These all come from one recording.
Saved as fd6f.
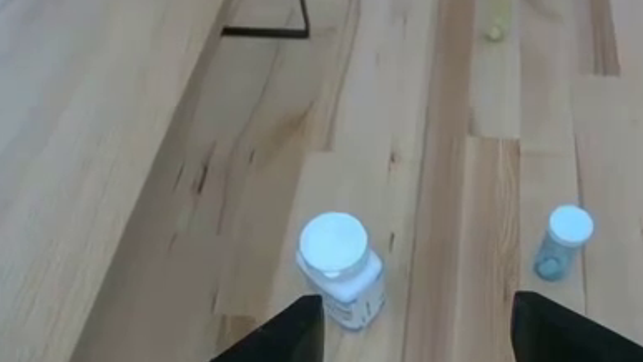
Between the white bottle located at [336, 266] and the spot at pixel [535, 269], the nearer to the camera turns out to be the white bottle located at [336, 266].
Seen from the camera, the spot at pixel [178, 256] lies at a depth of 0.413 m.
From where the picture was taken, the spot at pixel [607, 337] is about 0.078 m away.
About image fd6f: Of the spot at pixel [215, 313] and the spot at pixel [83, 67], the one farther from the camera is the spot at pixel [215, 313].
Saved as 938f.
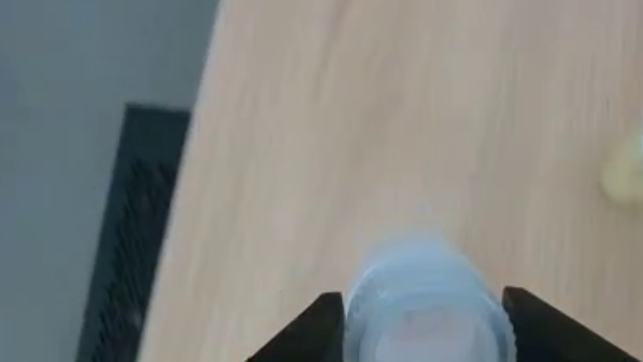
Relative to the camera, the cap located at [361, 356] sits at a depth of 0.089 m.
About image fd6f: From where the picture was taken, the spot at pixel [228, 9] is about 0.349 m away.
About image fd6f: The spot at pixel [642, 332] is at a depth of 0.330 m.
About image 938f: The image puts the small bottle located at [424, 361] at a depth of 0.087 m.
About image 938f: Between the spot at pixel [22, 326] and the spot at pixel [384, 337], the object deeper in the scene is the spot at pixel [22, 326].
